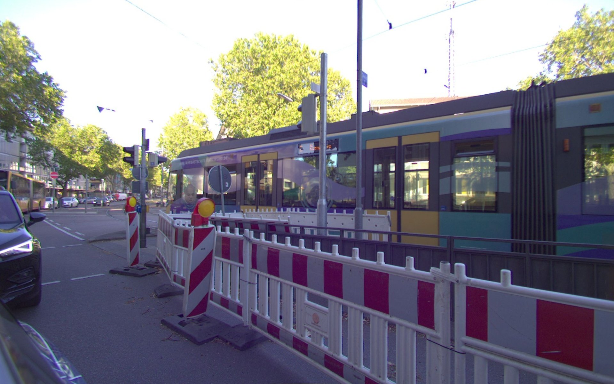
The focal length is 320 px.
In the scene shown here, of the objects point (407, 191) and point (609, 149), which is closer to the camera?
point (609, 149)

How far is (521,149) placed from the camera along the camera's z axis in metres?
5.15

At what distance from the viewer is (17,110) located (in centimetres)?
3363

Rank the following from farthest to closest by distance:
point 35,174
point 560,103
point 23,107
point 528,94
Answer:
point 35,174 → point 23,107 → point 528,94 → point 560,103

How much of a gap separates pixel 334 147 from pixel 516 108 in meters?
3.53

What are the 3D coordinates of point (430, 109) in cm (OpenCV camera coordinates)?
(250, -153, 619)

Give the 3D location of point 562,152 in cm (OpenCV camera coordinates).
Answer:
(390, -55, 479)

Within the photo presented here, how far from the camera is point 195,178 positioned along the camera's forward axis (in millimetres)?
11173

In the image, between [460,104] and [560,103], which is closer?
[560,103]

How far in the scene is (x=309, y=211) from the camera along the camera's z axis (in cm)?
658

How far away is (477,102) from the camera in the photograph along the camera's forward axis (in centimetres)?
560

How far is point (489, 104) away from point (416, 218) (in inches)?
90.7

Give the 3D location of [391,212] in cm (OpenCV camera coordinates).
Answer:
(162, 39, 576)

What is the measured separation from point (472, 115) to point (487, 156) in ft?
2.44

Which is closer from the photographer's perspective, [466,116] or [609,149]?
[609,149]

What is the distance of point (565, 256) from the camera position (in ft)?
15.4

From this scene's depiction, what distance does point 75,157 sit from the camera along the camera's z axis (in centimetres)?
6218

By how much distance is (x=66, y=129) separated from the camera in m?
63.8

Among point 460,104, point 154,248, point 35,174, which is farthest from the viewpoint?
point 35,174

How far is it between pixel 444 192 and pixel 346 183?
214 centimetres

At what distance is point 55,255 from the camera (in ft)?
26.7

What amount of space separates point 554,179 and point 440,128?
1.89 m

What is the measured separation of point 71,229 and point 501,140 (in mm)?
16871
